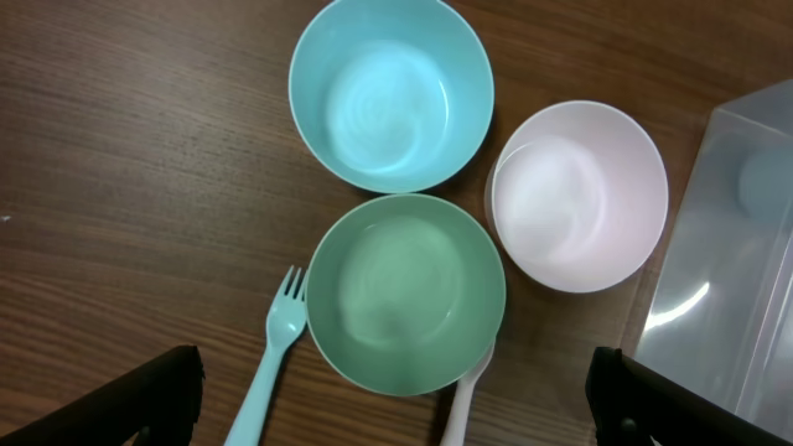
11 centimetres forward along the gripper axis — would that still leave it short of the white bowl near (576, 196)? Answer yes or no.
yes

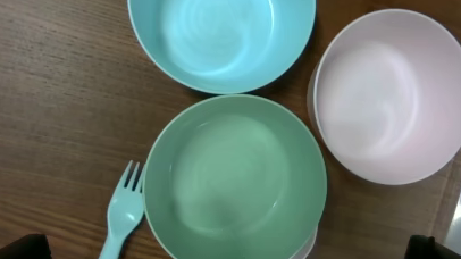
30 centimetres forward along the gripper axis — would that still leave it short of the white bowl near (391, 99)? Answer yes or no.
no

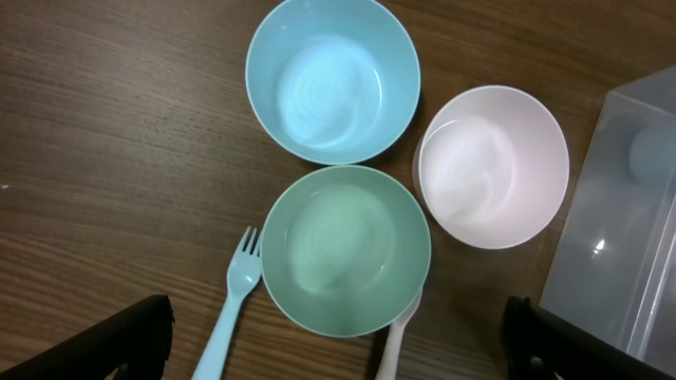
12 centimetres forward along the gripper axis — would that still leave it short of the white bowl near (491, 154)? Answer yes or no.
yes

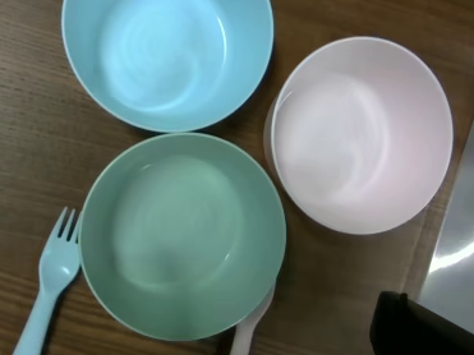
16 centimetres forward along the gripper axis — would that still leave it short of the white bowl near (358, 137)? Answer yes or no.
yes

